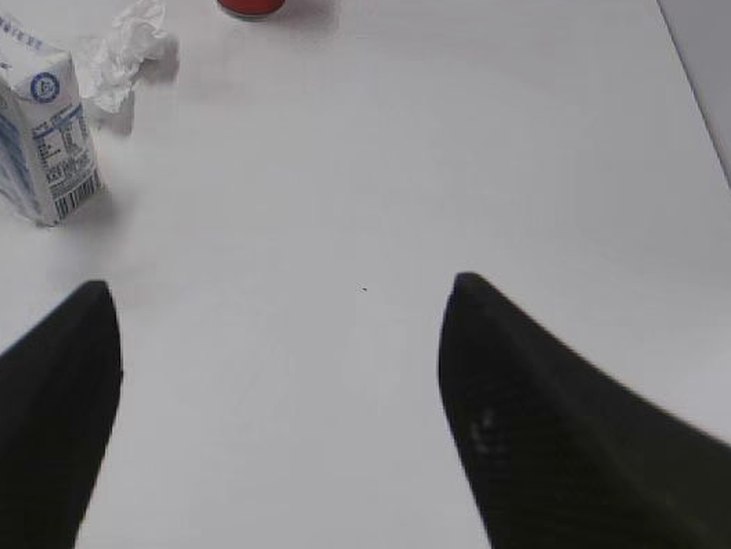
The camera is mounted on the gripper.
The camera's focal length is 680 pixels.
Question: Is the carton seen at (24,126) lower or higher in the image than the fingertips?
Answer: In the image, the carton seen at (24,126) appears higher than the fingertips.

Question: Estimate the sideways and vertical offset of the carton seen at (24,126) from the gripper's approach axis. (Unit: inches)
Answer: Shift 4.5 inches left and 1.1 inches down.

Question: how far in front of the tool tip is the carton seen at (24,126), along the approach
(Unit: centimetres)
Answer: 19.7 centimetres forward.

